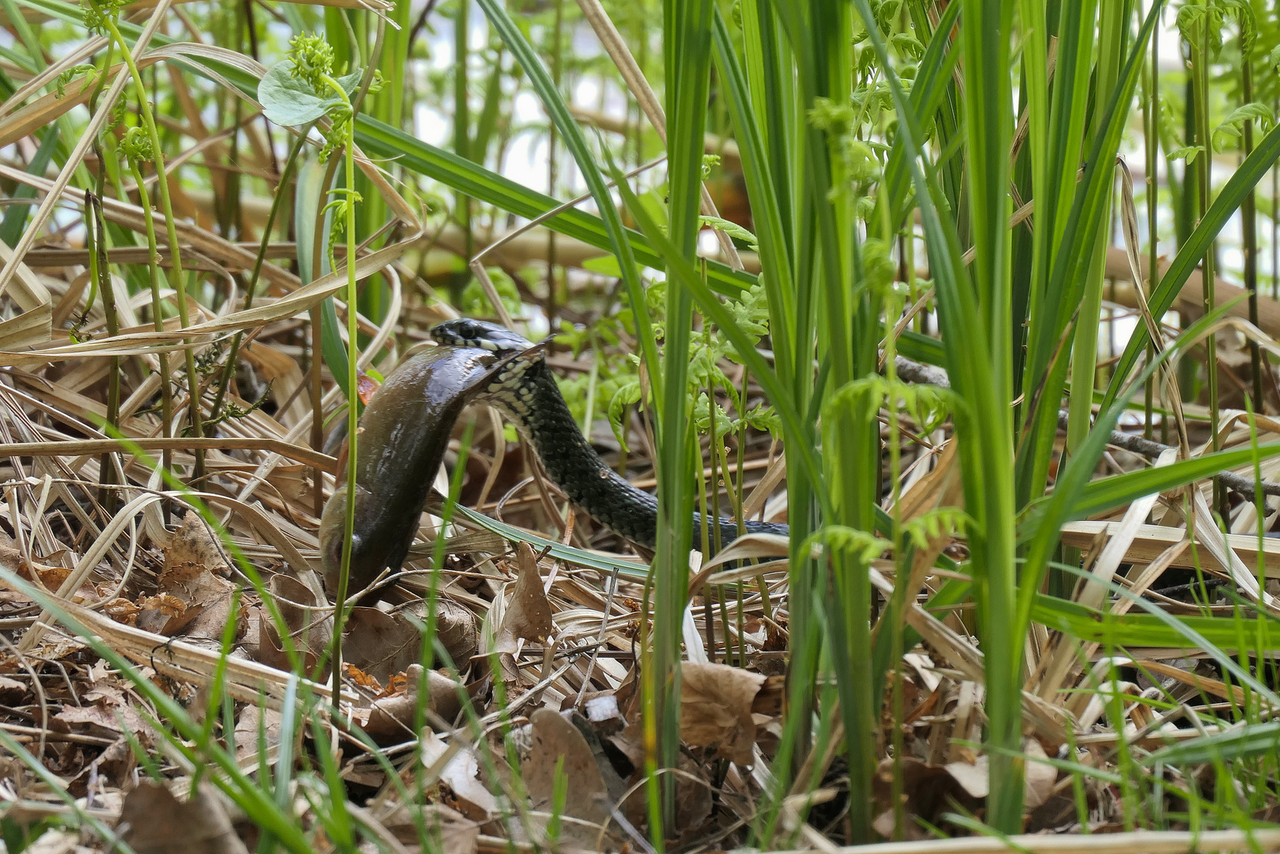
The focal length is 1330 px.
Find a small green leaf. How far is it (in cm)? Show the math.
Position in the image: (293, 96)
Edge pixels: (257, 91), (340, 103)
Size in the image = √((340 - 257)² + (103 - 91)²) = 84 px
Real size ≈ 2.3 cm
Depth = focal length × real size / size in the image = 1330 × 2.3 / 84 = 36.4 cm
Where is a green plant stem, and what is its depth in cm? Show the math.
Position in the image: (353, 393)
Edge pixels: (333, 700), (343, 91)
Size in the image = √((343 - 333)² + (700 - 91)²) = 609 px
Real size ≈ 16.4 cm
Depth = focal length × real size / size in the image = 1330 × 16.4 / 609 = 35.8 cm
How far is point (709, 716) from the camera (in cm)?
35.9
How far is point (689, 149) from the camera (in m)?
0.334
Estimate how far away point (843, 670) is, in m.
0.318
